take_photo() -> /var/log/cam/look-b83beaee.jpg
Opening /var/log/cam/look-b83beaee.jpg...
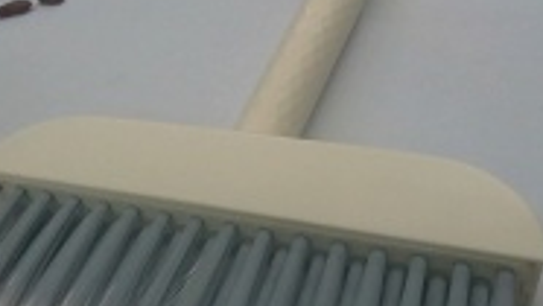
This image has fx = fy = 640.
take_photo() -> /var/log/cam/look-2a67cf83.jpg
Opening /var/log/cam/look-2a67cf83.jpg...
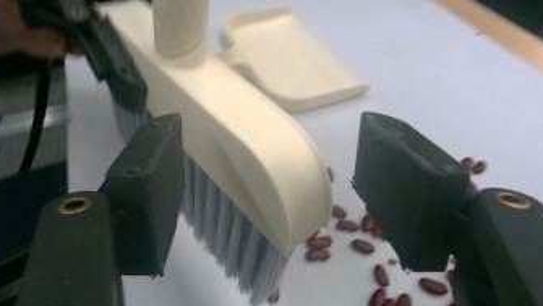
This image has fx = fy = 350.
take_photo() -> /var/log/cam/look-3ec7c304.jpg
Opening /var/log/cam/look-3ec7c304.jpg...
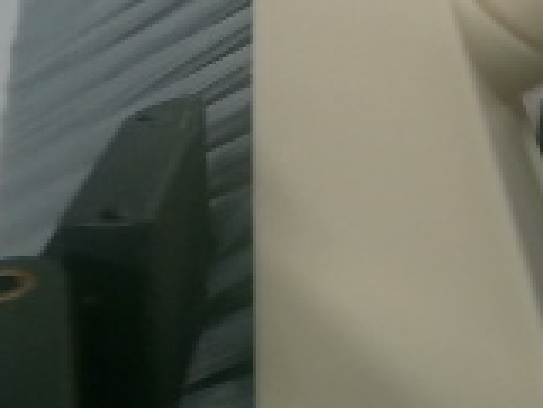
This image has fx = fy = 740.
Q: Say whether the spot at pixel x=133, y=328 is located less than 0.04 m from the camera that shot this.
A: no
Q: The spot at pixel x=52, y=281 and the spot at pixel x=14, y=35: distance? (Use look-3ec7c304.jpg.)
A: ~0.117 m
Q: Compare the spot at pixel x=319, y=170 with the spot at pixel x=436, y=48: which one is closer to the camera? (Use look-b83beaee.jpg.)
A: That would be the spot at pixel x=319, y=170.
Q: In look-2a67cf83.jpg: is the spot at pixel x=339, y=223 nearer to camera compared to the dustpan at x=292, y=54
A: yes
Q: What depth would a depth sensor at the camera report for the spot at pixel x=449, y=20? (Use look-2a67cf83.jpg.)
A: About 0.479 m.
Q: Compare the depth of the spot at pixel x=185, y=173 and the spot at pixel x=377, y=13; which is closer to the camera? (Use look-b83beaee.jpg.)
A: The spot at pixel x=185, y=173 is closer.
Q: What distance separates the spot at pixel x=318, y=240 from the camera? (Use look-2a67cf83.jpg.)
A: The depth is 0.248 m.
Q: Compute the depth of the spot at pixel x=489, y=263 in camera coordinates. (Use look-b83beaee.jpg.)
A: 0.153 m from the camera.
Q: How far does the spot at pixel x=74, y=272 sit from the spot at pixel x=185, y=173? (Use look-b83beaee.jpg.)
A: Around 0.041 m.
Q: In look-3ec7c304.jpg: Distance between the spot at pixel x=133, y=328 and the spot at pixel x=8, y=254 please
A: It comes to 0.063 m.
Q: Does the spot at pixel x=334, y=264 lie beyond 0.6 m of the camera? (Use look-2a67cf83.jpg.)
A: no
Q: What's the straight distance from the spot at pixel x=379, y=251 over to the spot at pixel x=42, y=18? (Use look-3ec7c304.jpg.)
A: They're about 0.123 m apart.
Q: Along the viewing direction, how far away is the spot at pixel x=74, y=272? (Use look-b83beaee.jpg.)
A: Roughly 0.172 m from the viewpoint.
